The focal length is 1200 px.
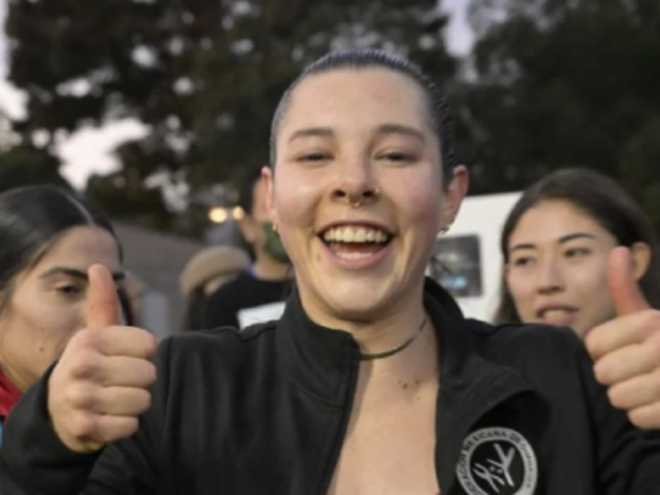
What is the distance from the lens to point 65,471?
1751 mm

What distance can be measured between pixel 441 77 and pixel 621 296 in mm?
30227

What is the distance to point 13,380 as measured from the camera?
3042mm

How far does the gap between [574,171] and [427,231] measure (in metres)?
1.78

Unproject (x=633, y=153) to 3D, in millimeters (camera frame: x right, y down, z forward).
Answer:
(6099, -1893, 23995)

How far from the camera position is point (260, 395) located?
2026 millimetres

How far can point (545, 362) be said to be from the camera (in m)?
2.07

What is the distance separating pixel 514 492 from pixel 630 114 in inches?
1130

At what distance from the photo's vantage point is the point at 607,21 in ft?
102

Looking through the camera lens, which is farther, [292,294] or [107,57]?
[107,57]

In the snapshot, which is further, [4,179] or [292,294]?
[4,179]

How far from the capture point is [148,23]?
39.8 metres

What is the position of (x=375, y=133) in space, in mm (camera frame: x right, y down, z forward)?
(78, -195, 2063)

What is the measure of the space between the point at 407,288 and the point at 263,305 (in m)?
3.12

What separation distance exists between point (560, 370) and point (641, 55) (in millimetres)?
29477

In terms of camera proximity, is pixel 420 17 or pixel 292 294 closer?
pixel 292 294

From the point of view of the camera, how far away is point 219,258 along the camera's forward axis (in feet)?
23.3

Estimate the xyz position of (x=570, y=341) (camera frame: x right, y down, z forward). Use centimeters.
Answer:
(42, 17, 210)

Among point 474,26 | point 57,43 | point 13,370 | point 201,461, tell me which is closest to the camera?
point 201,461

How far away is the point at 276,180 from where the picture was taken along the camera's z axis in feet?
6.99

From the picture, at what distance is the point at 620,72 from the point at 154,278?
12816 millimetres

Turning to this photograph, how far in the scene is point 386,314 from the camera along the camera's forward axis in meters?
2.11

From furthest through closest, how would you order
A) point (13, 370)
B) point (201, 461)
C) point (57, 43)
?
point (57, 43), point (13, 370), point (201, 461)
